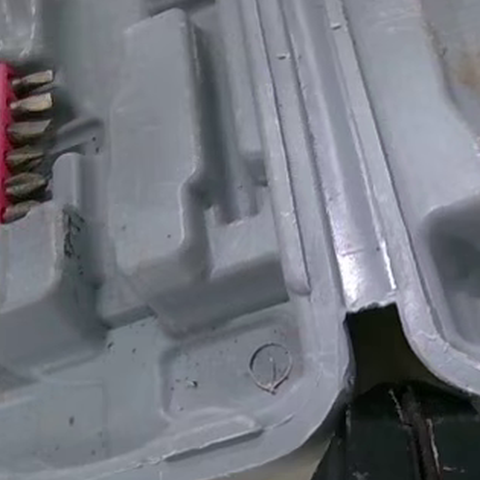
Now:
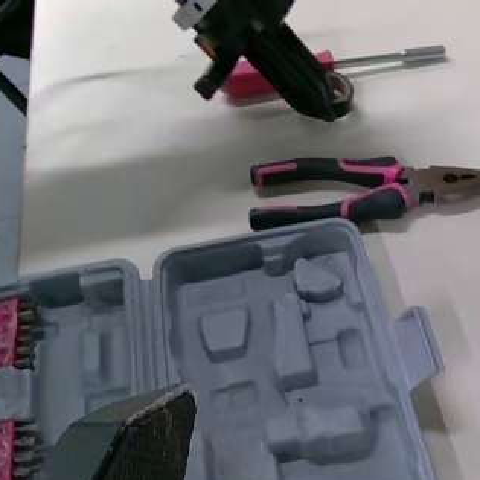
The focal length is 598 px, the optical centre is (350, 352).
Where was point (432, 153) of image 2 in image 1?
out of view
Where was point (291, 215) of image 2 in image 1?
out of view
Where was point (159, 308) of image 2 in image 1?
out of view
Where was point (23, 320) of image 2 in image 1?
out of view
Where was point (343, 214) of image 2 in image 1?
out of view
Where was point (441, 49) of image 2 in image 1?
out of view
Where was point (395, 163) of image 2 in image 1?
out of view
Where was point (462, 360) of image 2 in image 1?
out of view
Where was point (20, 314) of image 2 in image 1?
out of view
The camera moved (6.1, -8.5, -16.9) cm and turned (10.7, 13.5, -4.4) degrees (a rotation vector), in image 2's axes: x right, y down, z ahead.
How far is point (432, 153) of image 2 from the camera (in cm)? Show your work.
Match in image 1: out of view, so can't triangulate
Depth ≈ 41.3 cm
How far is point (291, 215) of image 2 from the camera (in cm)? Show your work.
Match in image 1: out of view, so can't triangulate
Depth ≈ 36.5 cm
